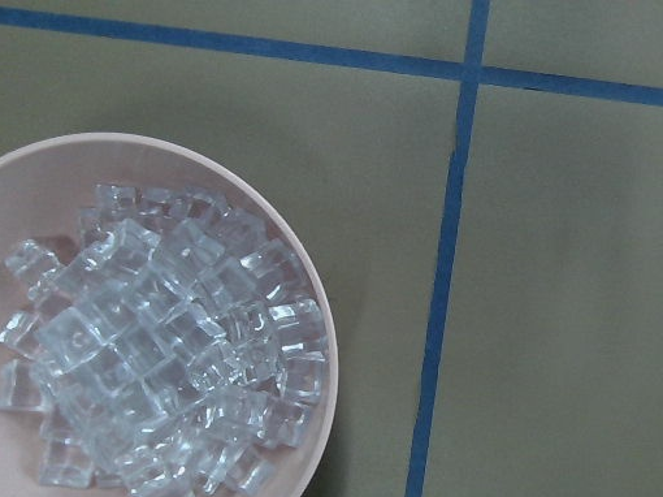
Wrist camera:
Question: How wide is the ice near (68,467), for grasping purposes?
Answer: About 2.7 cm

